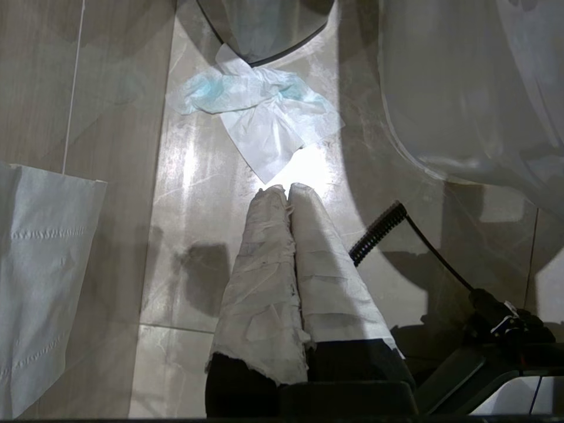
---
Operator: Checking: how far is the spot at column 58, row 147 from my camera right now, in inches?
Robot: That's 12.4 in.
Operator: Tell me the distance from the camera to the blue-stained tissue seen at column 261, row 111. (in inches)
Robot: Maybe 23.8 in.
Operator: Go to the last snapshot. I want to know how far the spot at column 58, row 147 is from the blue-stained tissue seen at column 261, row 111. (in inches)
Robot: It's about 13.6 in.
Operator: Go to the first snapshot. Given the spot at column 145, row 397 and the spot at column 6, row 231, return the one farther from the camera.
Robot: That's the spot at column 145, row 397.
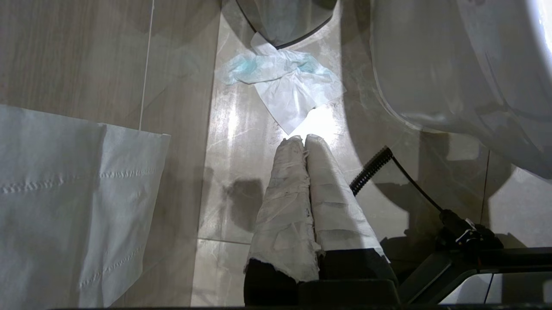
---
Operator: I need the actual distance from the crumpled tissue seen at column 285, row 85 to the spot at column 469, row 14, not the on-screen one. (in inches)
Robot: I'd say 15.2 in.
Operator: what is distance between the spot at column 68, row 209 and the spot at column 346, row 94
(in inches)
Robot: Best guess: 22.7 in.
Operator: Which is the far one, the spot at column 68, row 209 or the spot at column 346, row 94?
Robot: The spot at column 346, row 94 is deeper.
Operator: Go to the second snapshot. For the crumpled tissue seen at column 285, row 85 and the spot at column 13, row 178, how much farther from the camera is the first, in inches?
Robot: Looks like 20.4 in.
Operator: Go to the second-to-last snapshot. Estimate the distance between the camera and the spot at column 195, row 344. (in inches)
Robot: It's about 23.7 in away.
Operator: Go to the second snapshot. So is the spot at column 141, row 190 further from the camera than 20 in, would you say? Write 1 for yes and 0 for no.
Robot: 0
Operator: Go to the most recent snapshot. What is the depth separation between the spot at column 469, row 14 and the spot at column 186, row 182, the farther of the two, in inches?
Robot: Around 10.3 in, I think.
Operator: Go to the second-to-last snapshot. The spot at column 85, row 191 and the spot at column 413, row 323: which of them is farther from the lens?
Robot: The spot at column 413, row 323 is more distant.
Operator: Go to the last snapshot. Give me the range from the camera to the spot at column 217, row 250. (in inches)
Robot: 24.1 in or so.
